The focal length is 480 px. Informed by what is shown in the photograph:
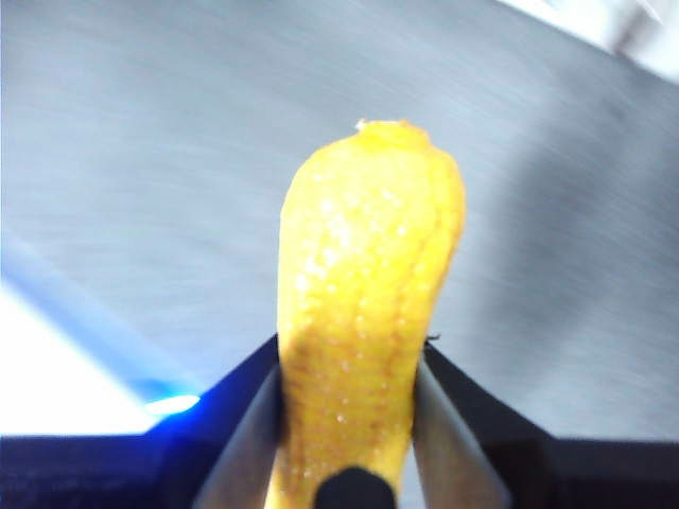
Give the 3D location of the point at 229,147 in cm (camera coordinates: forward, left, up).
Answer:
(29.1, 7.2, 6.4)

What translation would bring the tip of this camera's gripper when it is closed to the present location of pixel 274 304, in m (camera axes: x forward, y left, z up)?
(0.149, 0.044, -0.005)

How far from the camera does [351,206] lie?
0.296 ft

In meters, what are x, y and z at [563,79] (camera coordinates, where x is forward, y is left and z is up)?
(0.249, -0.112, 0.090)

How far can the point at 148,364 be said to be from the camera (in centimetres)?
30.1

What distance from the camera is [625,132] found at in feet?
0.795

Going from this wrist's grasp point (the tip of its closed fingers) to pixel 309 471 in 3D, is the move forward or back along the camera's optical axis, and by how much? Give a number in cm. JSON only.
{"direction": "back", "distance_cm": 3.0}

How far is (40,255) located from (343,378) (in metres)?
0.304

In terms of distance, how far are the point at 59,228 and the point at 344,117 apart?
20.2cm

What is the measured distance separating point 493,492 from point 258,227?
0.229m

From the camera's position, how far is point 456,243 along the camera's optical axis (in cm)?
9.8

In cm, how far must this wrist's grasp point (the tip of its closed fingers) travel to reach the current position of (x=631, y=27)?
15.5

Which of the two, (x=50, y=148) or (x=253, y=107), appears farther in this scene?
(x=50, y=148)

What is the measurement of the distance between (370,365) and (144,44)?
11.53 inches

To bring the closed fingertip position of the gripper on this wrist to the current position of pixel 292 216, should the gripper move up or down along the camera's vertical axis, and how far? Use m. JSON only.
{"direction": "up", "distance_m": 0.033}

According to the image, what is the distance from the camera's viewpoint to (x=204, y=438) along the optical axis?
0.077m

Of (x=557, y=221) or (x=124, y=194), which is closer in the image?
(x=557, y=221)

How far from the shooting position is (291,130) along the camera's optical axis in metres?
0.282

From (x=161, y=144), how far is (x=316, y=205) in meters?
0.244

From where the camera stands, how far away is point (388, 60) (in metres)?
0.271

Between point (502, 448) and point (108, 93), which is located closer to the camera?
point (502, 448)

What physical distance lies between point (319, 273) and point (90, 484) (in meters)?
0.051

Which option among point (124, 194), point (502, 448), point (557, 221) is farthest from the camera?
point (124, 194)

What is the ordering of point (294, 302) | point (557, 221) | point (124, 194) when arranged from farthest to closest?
point (124, 194), point (557, 221), point (294, 302)

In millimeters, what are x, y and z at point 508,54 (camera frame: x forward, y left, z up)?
(256, -86, 106)

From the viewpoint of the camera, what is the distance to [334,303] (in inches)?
3.65

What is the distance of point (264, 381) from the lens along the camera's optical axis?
0.101 meters
